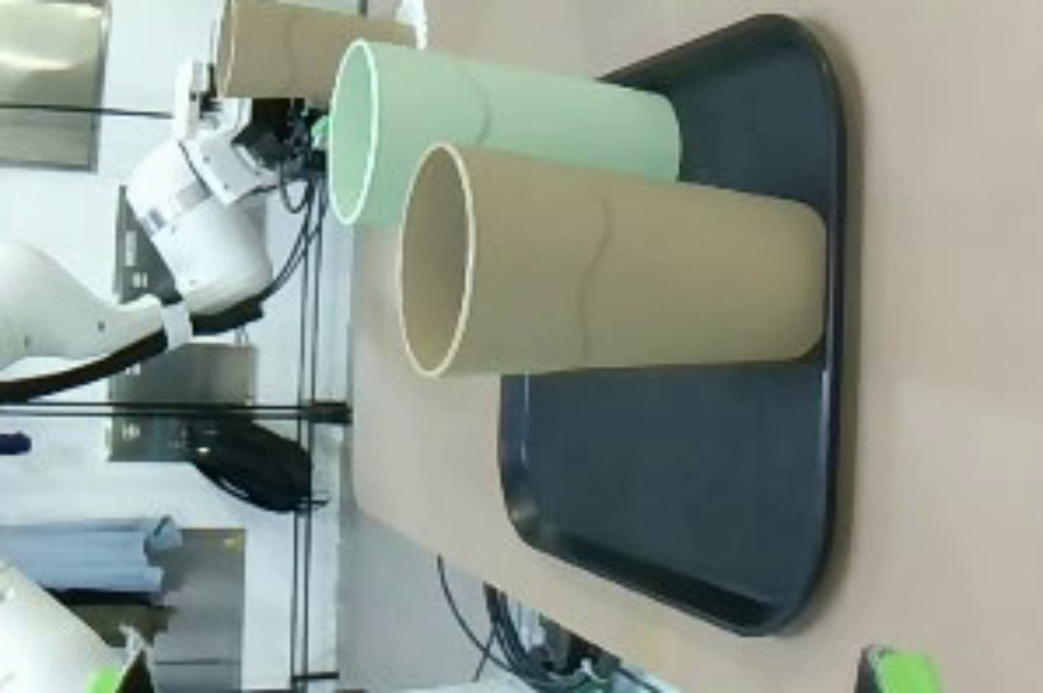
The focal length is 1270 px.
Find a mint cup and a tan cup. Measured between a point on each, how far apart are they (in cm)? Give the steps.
Mint cup: pixel (400, 99), depth ≈ 54.5 cm
Tan cup: pixel (533, 264), depth ≈ 43.1 cm
Gap across the image ≈ 9.5 cm
Depth gap = 54.5 − 43.1 = 11.4 cm
Straight-line distance = √(gap across the image² + depth gap²) = √(9.5² + 11.4²) = 14.8 cm
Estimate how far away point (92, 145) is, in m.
4.13
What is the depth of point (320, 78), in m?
1.03
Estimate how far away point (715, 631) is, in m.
0.56
